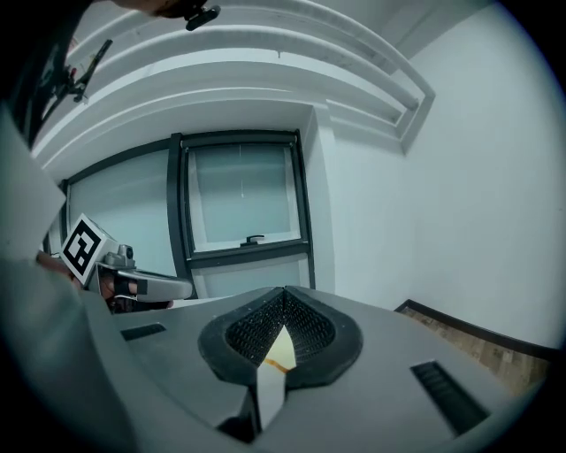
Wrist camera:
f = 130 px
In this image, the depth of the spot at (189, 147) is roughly 0.726 meters.
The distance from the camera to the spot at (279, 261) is 0.986 meters.
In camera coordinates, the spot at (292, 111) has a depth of 0.712 meters.
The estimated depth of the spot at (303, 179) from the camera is 0.937 meters.
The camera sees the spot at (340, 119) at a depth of 0.768 meters.
